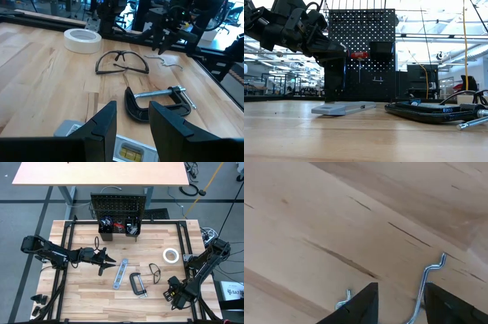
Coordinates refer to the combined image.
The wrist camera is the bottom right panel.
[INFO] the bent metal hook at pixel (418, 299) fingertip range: 3.8 cm
